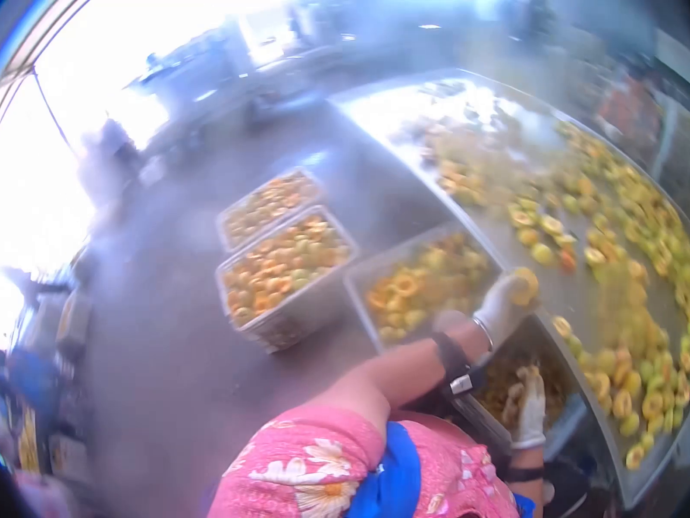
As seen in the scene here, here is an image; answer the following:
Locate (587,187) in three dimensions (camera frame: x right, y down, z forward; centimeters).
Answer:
(83.3, -25.7, 59.5)

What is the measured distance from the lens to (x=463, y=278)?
2.391 feet

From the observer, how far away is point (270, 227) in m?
1.086

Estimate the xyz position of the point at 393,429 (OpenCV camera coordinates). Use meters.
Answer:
(0.057, 0.204, 0.266)

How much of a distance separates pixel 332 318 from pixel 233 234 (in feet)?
1.861

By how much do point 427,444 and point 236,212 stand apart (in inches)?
47.55

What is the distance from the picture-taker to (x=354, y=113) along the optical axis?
1.373 meters

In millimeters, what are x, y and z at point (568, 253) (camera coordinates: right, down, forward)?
(575, -19, 501)

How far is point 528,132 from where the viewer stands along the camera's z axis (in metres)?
0.816

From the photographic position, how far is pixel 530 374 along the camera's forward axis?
360 millimetres

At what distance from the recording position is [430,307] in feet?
2.268

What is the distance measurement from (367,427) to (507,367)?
0.638 m

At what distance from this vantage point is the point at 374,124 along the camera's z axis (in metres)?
1.186

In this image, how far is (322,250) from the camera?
946 millimetres

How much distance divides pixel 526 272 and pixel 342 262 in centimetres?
61.8

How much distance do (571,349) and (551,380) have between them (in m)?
0.352

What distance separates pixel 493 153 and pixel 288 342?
1054 millimetres

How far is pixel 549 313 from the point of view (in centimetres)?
44.0
